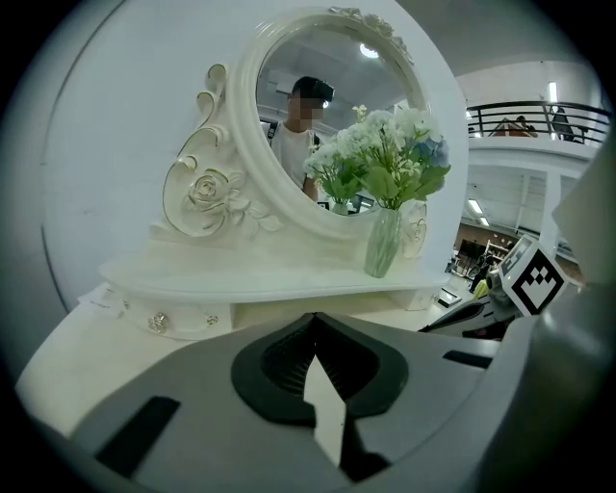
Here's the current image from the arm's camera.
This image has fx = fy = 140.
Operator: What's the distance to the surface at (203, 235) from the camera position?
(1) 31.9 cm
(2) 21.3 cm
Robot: (2) 21.3 cm
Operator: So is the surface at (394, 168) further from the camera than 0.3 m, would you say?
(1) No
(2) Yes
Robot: (1) No
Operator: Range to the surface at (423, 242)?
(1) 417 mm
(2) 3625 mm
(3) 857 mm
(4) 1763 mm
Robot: (1) 417 mm
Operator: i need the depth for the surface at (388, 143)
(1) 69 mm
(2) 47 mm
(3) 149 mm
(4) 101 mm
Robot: (3) 149 mm
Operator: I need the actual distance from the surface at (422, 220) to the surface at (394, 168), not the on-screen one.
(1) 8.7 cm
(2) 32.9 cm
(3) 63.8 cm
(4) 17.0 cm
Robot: (2) 32.9 cm
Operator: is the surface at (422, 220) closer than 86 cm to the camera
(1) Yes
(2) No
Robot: (1) Yes
